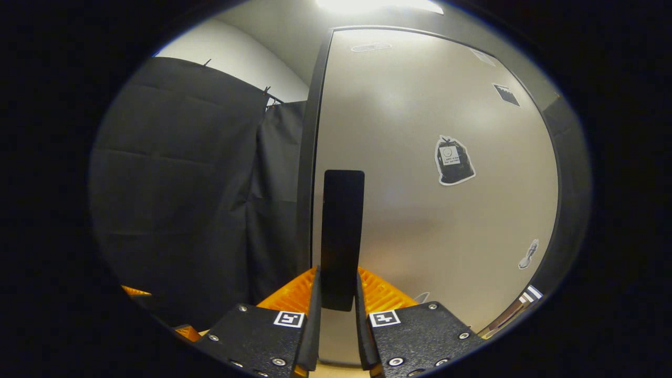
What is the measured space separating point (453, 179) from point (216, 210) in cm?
81.7

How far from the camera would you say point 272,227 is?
2.458ft

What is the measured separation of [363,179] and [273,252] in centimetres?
77.0

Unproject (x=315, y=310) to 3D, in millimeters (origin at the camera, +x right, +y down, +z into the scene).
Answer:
(-13, 79, 76)

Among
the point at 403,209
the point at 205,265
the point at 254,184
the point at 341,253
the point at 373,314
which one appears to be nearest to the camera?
the point at 373,314

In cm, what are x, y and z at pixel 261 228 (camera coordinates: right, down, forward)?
(-36.4, 19.4, 73.9)

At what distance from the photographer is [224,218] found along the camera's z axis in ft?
2.118

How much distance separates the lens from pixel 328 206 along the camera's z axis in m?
0.118

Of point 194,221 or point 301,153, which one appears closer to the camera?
point 301,153

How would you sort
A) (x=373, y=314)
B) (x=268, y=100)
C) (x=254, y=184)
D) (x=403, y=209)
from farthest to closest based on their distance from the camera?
1. (x=268, y=100)
2. (x=254, y=184)
3. (x=403, y=209)
4. (x=373, y=314)

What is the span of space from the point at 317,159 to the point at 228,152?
740mm

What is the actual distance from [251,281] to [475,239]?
0.925 m

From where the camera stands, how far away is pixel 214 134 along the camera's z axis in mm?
589

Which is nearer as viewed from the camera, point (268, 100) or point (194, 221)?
point (194, 221)

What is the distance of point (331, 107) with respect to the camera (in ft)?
0.517

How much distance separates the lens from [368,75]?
0.485ft

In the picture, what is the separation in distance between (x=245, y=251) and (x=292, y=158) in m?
0.614

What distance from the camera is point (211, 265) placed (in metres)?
0.518

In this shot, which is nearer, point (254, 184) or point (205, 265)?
point (205, 265)

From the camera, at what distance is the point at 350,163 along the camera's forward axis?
0.154 metres

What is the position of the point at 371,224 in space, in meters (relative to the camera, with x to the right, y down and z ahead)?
(0.033, 0.033, 0.150)

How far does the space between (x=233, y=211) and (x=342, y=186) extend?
785mm

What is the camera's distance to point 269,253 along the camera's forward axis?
721 mm
